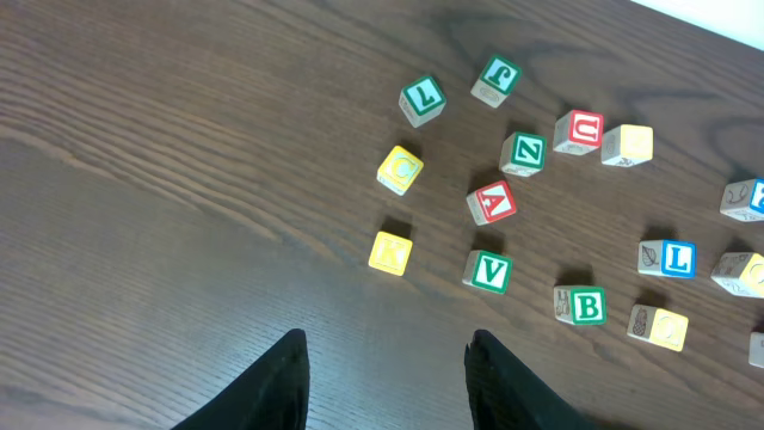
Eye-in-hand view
Relative to the fingertips, the closer of the block near (x=499, y=77) and the red-faced cube near (x=490, y=202) is the red-faced cube.
The gripper's remaining advance to be level with the wooden cube near (x=657, y=324) is 183 mm.
The left-right offset of the wooden cube near (x=657, y=324) with respect to the end effector is 232 mm right.
